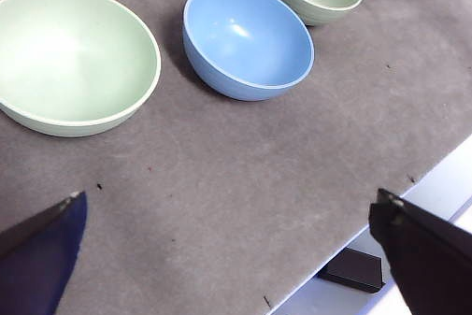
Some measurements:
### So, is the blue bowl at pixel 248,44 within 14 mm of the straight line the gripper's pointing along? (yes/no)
no

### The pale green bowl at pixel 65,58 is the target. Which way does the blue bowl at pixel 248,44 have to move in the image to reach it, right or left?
left

